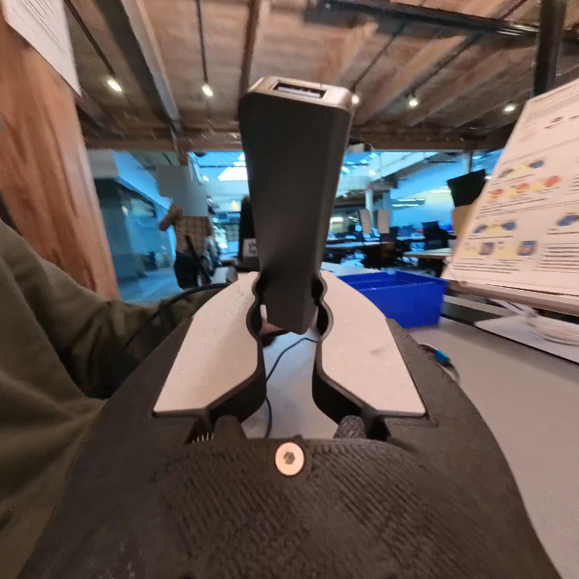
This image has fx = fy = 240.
is the hub at column 291, row 200 further away than 6 centimeters from cam
(A) No
(B) Yes
(B) Yes
Find the distance between the poster at column 520, row 213 and the camera.
(A) 7 centimeters
(B) 13 centimeters
(C) 24 centimeters
(D) 44 centimeters
(D) 44 centimeters
Determine the distance from the poster at column 520, row 213 to the hub at column 291, row 200.
(A) 109 centimeters
(B) 29 centimeters
(C) 56 centimeters
(D) 211 centimeters
(C) 56 centimeters
Tell me how far into the scene the surface at column 88, row 98 sits, measured from the camera.
(A) 197 centimeters
(B) 377 centimeters
(B) 377 centimeters
how much farther is the surface at column 341, row 376 compared to the surface at column 88, row 544
(A) 1 centimeter
(B) 2 centimeters
(C) 3 centimeters
(D) 6 centimeters
(C) 3 centimeters
Measure the surface at column 88, row 544 to the surface at column 457, row 401, straight line.
(A) 5 centimeters
(B) 3 centimeters
(C) 8 centimeters
(C) 8 centimeters
